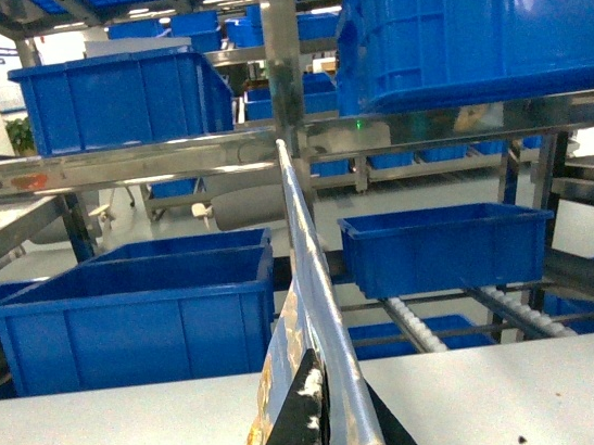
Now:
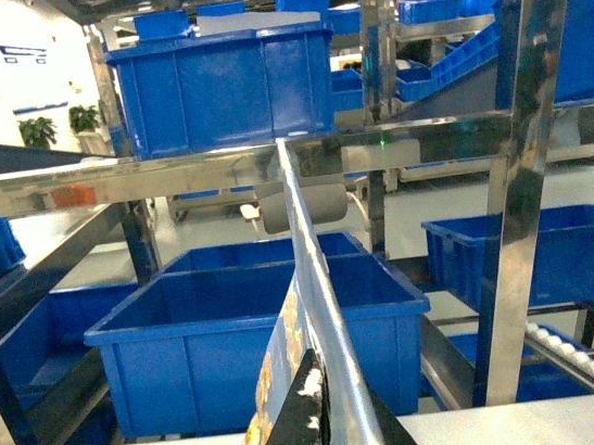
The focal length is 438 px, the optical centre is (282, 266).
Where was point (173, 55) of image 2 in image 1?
[64, 74]
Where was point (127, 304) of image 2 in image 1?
[36, 287]
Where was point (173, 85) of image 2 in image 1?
[66, 98]
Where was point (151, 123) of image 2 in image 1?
[50, 131]
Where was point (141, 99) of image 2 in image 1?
[40, 110]
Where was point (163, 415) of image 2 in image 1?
[51, 378]
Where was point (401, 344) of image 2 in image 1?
[245, 319]
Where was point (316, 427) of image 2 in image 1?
on the gripper
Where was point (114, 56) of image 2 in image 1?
[16, 75]
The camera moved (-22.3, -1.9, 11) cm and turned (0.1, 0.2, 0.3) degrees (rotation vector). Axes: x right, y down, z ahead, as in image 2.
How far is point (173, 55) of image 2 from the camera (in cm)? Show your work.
Match in image 1: (64, 74)
Lens distortion: small
Corrected for the turn = (64, 74) rotated by (-0.1, -0.2, -0.3) degrees = (61, 76)
Disparity in x = 61 - 173 = -112 px
Pixels from centre = 61 - 282 = -221 px
Depth = (focal length * move right - pixels from centre * move ahead) / disparity = (438 * (-22.3) - (-221) * 11) / (-112) = (-9767.4 - (-2431)) / (-112) = -7336.4 / (-112) = 65.5 cm
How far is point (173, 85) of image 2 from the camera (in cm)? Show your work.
Match in image 1: (66, 98)
Lens distortion: small
Corrected for the turn = (66, 98) rotated by (-0.1, -0.2, -0.3) degrees = (63, 100)
Disparity in x = 63 - 173 = -110 px
Pixels from centre = 63 - 282 = -219 px
Depth = (focal length * move right - pixels from centre * move ahead) / disparity = (438 * (-22.3) - (-219) * 11) / (-110) = (-9767.4 - (-2409)) / (-110) = -7358.4 / (-110) = 66.9 cm
